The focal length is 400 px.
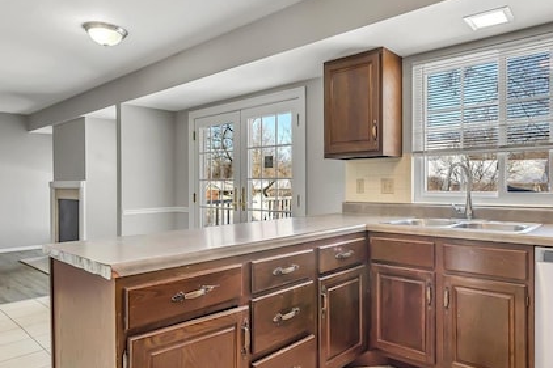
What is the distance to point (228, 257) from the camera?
168 cm

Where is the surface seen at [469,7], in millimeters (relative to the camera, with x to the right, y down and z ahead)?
(1031, -940, 2037)

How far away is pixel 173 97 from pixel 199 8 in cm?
166

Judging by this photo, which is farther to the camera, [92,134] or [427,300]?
[92,134]

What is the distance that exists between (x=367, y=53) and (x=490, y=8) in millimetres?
864

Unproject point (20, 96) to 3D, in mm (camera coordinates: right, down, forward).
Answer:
(-3485, -1201, 5859)

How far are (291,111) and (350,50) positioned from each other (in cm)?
116

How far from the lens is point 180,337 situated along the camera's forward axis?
1.51 m

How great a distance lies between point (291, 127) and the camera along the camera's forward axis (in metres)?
3.84

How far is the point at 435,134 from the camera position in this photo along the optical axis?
279cm

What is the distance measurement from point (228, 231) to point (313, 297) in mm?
574

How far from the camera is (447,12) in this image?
6.93ft

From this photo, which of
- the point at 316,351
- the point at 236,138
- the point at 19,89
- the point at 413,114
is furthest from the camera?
the point at 19,89

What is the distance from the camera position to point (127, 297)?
1377mm

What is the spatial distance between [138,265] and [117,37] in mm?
2455

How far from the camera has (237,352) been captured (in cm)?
170

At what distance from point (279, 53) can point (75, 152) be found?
4.26m

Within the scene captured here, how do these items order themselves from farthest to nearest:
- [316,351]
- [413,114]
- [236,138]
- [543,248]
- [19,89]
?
[19,89]
[236,138]
[413,114]
[316,351]
[543,248]

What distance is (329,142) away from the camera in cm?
294

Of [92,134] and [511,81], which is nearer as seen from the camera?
[511,81]

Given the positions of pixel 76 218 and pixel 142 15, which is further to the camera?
pixel 76 218

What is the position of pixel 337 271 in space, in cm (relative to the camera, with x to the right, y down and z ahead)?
(35, 50, 221)

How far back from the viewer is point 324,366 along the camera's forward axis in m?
2.13
